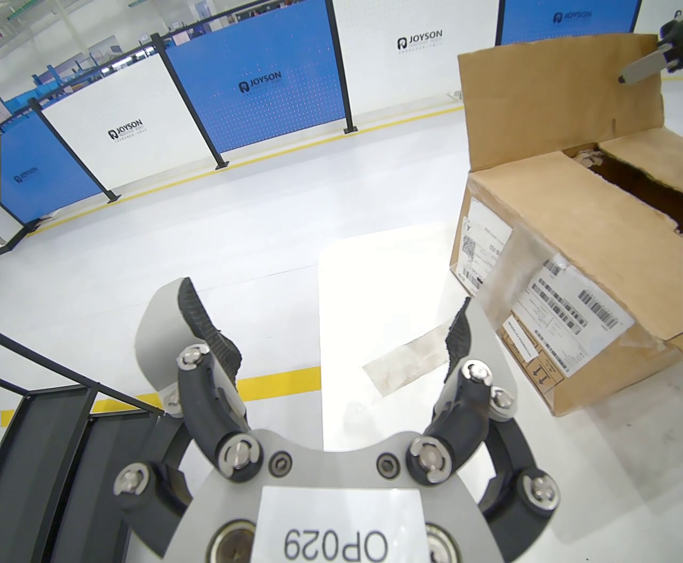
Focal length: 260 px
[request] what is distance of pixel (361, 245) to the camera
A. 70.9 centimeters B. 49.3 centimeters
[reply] B. 49.3 centimeters
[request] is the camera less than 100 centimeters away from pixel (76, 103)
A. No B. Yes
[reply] A. No
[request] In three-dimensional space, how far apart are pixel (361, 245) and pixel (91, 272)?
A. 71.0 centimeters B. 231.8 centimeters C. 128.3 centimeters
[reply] B. 231.8 centimeters
